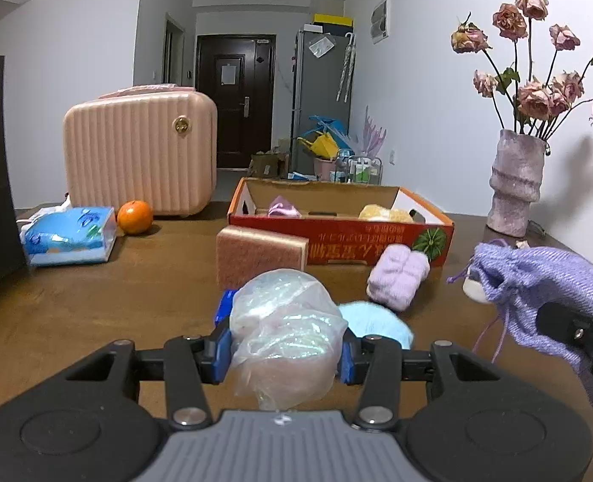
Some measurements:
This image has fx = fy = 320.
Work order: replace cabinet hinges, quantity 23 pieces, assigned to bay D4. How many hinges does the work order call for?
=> The work order calls for 23 pieces.
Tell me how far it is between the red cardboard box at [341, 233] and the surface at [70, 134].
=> Around 52.2 centimeters.
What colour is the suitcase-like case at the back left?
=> It is pink.
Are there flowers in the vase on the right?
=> Yes, there are.
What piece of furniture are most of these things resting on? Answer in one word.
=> Table
